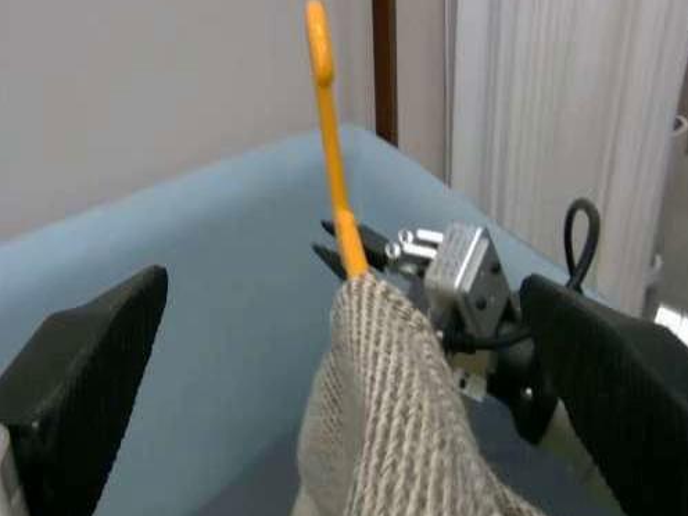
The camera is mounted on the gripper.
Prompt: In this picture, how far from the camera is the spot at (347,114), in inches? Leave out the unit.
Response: 41.5

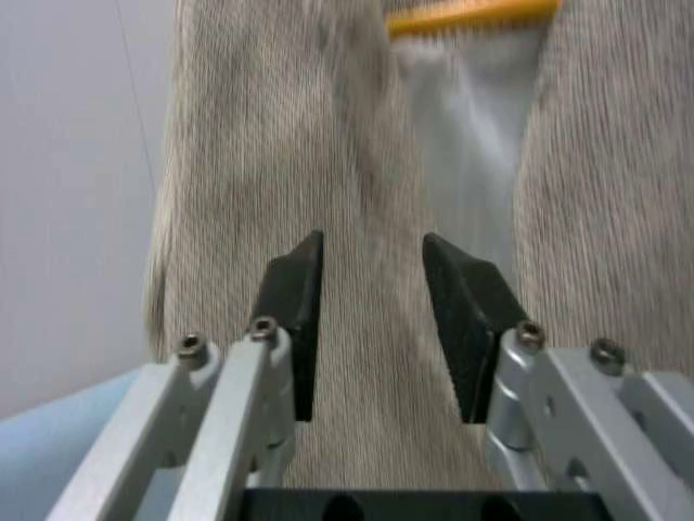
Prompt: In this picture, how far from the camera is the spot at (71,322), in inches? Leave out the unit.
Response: 21.3

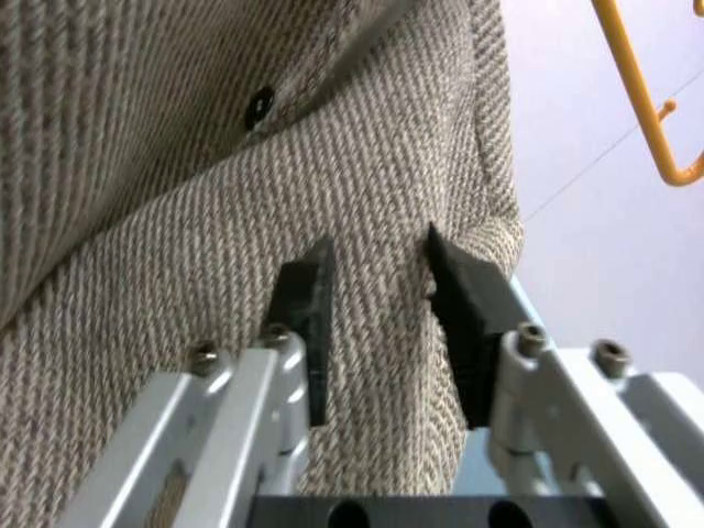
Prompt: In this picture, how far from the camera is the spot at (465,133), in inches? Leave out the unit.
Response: 7.0

